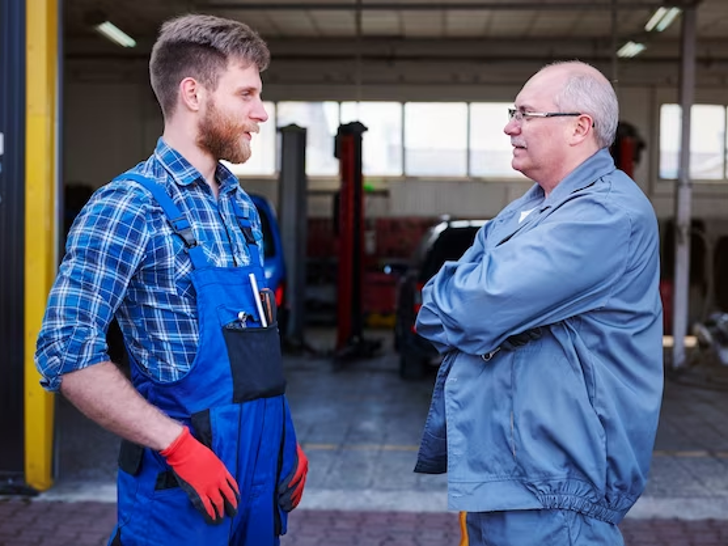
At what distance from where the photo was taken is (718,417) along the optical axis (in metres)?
7.84

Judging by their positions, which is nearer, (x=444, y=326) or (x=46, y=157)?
(x=444, y=326)

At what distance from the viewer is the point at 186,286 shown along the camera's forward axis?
6.71 feet

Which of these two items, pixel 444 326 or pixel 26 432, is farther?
pixel 26 432

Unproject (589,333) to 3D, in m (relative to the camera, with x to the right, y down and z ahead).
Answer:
(0.53, 0.14, 2.05)

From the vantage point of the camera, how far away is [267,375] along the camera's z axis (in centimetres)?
215

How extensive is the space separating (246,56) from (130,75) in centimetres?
1797

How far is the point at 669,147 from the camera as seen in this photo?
63.5ft

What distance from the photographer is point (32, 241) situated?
17.1 ft

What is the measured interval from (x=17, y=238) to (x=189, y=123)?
11.3 feet

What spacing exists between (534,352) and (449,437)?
0.29m

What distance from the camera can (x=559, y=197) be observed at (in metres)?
2.14

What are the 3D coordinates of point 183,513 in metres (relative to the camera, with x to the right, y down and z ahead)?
(-0.42, 0.56, 2.05)

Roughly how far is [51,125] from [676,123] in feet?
54.9

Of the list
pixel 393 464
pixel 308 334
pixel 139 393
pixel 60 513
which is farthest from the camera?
pixel 308 334

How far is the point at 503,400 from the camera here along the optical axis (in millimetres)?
2064

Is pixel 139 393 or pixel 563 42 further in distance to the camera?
pixel 563 42

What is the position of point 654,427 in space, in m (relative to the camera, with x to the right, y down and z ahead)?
(0.70, 0.37, 2.13)

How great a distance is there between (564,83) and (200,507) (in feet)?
4.38

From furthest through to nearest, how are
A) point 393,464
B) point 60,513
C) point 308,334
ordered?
point 308,334 → point 393,464 → point 60,513

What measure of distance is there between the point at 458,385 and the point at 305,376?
8.49 metres

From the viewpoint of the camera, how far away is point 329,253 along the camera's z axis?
732 inches

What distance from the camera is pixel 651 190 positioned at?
1897 cm
